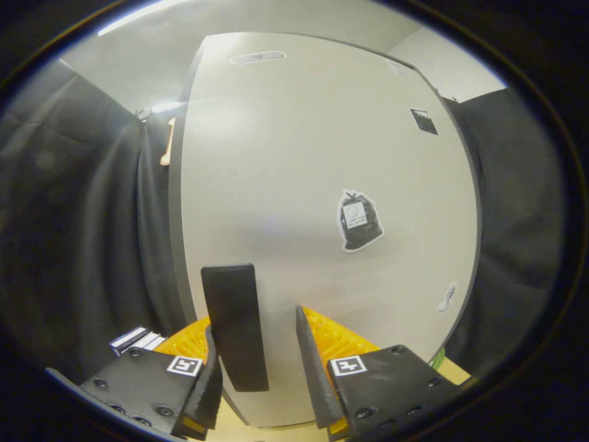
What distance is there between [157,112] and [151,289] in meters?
1.11

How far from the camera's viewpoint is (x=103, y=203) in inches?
19.14

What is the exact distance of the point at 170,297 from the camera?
2.056ft

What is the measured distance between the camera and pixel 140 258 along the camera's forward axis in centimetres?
61.2

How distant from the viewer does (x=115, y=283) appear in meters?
0.45

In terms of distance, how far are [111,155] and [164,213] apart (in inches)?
15.91

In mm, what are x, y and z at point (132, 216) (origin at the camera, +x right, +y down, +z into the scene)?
(-652, -30, 622)

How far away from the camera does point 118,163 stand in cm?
56.9

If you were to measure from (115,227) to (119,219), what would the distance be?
48 mm

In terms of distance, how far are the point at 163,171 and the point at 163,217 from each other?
0.25m

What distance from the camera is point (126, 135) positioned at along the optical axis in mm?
609

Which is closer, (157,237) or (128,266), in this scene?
(128,266)

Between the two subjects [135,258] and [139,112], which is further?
[139,112]

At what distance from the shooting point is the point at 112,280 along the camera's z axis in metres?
0.45

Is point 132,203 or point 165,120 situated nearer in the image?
point 132,203

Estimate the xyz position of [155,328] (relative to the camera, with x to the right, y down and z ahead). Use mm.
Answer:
(-528, 479, 532)

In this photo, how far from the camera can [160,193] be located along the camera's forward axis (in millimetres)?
707
